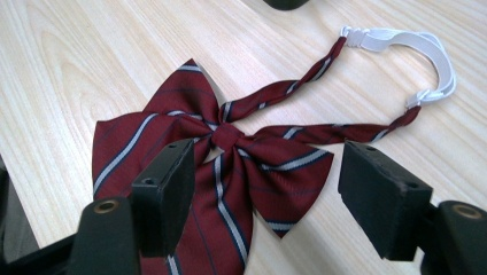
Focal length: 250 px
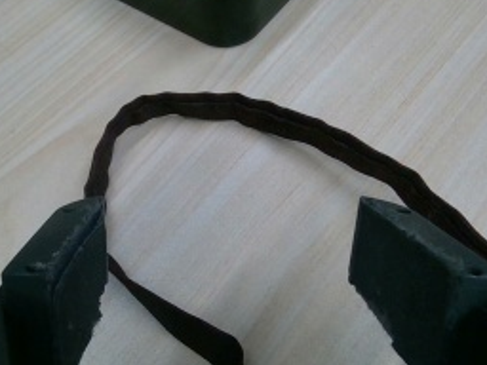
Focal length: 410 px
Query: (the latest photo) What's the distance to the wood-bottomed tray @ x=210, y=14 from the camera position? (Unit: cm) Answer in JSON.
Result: {"result_cm": 18.1}
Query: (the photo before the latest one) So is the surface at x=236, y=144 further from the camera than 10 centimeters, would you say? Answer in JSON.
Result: {"result": true}
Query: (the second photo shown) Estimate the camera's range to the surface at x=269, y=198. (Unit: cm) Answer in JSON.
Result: {"result_cm": 16.3}
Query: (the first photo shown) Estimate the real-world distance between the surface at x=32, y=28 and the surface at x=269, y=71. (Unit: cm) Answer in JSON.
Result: {"result_cm": 20.8}
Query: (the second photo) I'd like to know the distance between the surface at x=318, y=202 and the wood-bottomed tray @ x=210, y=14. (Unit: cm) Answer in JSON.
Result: {"result_cm": 9.4}
